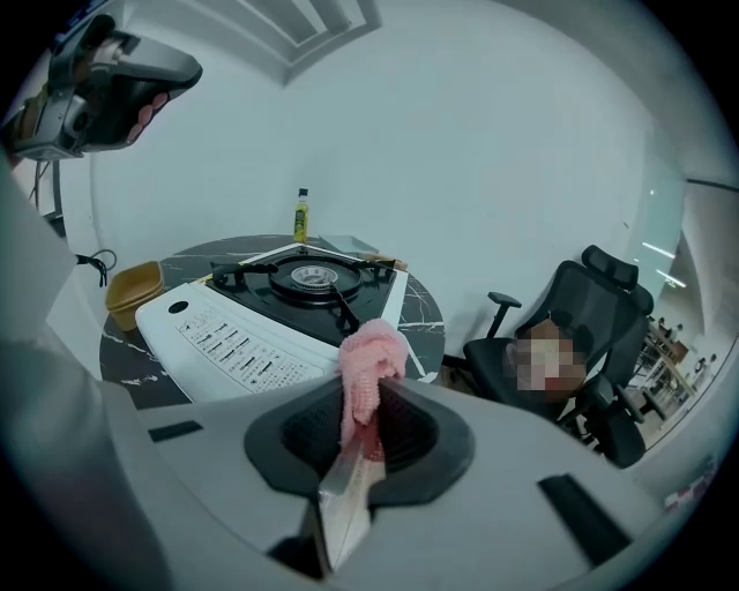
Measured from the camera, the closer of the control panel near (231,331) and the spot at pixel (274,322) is the control panel near (231,331).
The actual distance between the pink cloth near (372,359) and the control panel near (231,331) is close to 123 millimeters.
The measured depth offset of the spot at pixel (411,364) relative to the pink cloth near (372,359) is 152 millimeters.
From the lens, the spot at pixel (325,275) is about 269 millimeters away.
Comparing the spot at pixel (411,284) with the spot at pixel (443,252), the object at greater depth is the spot at pixel (443,252).
